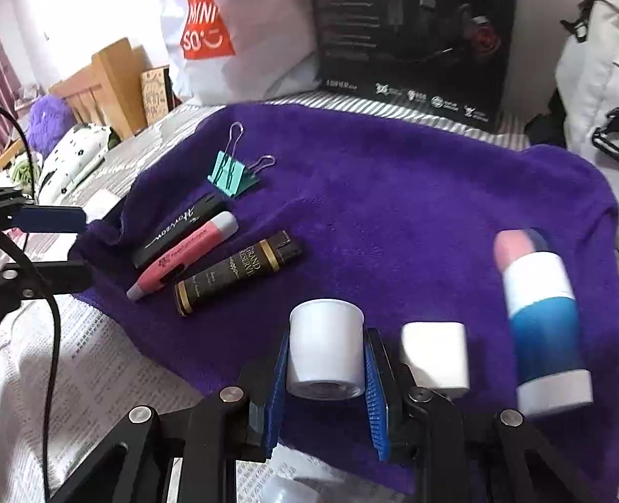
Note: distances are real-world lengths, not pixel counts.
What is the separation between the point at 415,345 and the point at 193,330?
0.116 meters

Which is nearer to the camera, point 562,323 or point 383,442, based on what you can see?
point 383,442

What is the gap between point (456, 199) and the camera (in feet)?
0.618

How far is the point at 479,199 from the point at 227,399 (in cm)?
19.4

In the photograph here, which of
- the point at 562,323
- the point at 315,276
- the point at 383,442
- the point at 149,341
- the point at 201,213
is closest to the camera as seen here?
the point at 383,442

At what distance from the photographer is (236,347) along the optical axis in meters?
0.148

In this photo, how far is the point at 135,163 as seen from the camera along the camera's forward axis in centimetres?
31.2

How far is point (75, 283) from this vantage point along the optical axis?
12.5cm

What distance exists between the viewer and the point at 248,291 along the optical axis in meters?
0.167

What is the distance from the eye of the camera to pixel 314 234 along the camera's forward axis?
18.6 cm

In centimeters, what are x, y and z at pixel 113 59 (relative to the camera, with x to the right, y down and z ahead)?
(-52.9, -51.1, 56.1)

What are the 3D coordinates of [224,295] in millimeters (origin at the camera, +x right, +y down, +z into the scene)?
(-48, 24, 166)

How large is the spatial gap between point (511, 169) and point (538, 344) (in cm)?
13.0

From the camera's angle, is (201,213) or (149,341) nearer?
(149,341)

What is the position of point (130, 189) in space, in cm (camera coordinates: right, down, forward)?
(-14.0, -4.9, 20.4)

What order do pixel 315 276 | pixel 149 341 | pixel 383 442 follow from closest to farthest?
1. pixel 383 442
2. pixel 149 341
3. pixel 315 276

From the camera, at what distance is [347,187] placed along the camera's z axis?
8.30 inches

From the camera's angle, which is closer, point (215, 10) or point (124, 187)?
point (215, 10)

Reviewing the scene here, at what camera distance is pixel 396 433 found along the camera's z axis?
65 mm

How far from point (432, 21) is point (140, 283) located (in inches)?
12.46

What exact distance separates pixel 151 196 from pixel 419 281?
0.204 meters

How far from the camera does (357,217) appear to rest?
19.1 cm

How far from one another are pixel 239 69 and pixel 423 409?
1.167 feet
